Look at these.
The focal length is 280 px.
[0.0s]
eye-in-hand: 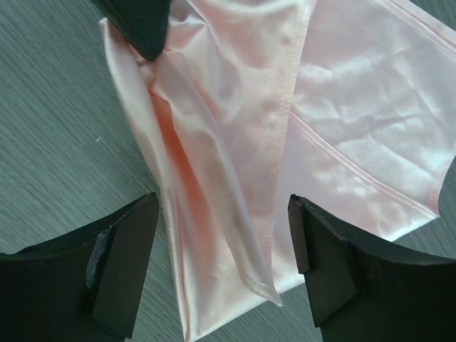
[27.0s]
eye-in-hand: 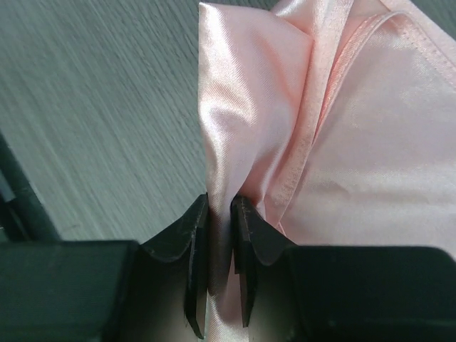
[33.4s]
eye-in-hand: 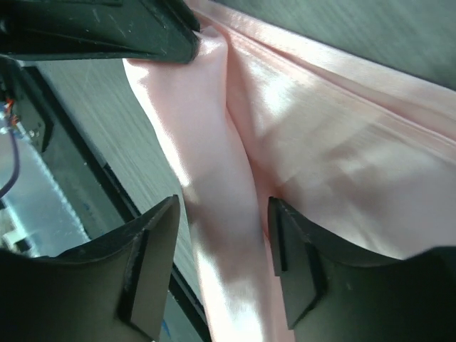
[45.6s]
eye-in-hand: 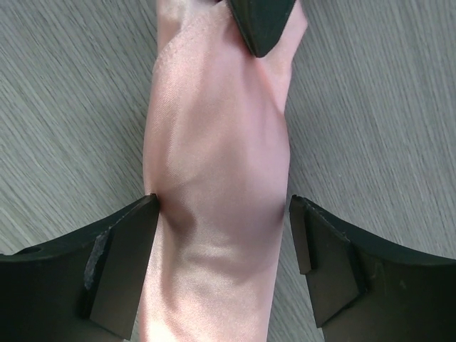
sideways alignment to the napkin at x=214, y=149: 4 millimeters to the left.
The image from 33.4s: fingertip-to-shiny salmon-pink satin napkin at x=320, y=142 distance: 59 millimeters.
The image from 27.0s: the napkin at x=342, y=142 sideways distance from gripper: 60 millimeters to the right.
